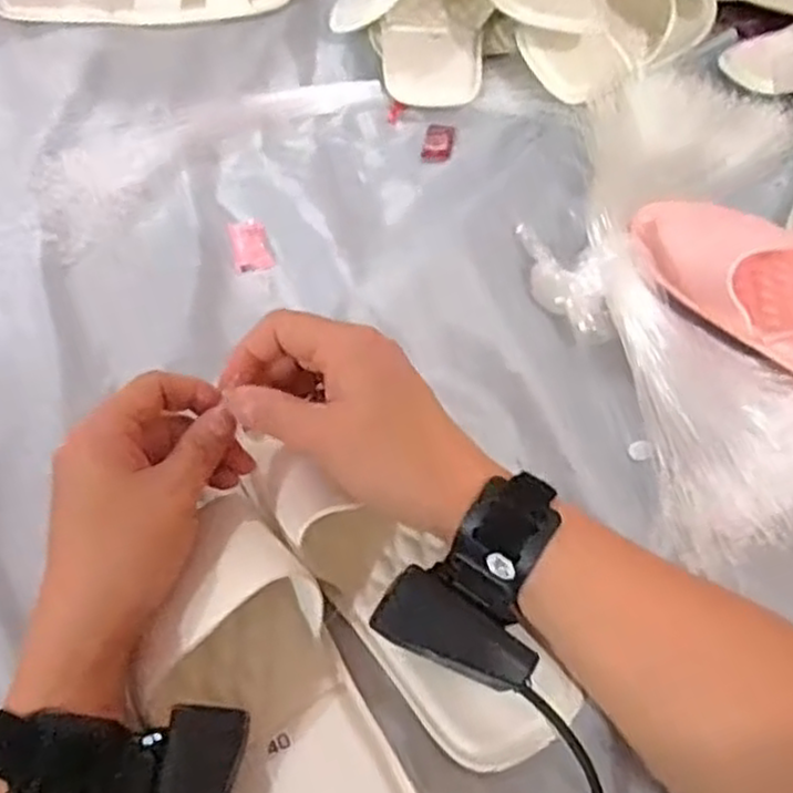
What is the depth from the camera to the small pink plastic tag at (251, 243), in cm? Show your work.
Opposite edges: (245, 220), (255, 273)
Physical span across the line of sight: about 3.6 cm
Span in the image = sqrt((255 - 245)^2 + (273 - 220)^2) = 54 px
Focal length: about 810 px
Distance from the camera = focal length * physical span / span in the image = 810 * 3.6 / 54 = 54.0 cm
